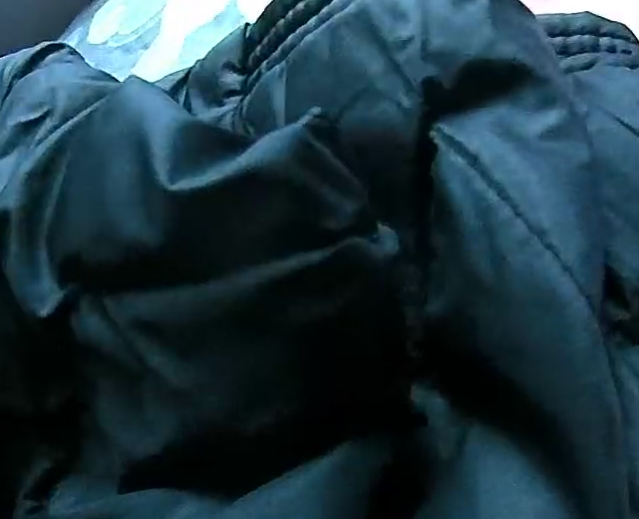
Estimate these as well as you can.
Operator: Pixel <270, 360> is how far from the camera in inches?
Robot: approximately 3.1 inches
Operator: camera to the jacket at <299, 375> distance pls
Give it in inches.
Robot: approximately 3.1 inches
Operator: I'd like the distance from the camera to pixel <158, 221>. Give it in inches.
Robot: approximately 3.3 inches
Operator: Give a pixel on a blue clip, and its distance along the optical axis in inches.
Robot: I can't see the blue clip here.
